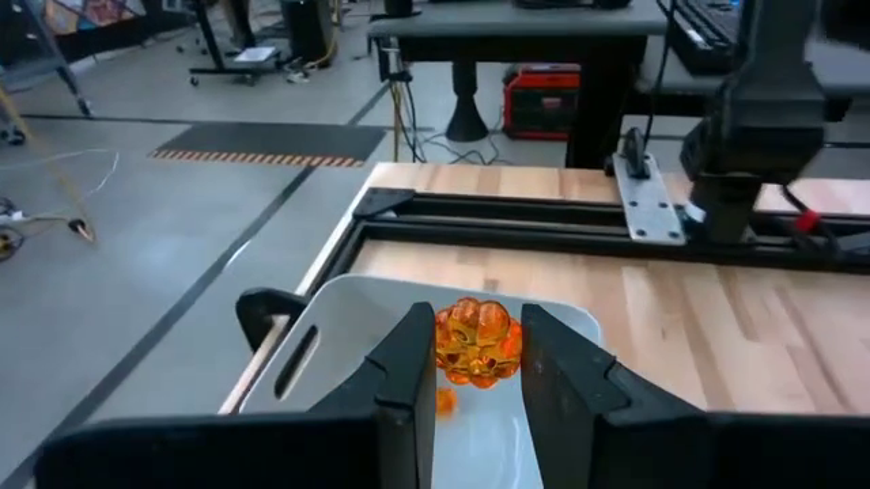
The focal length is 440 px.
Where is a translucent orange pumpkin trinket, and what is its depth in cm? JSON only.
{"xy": [479, 333], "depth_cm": 10.8}
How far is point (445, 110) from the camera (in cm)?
284.7
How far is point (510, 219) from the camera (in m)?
0.493
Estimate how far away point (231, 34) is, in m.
4.198
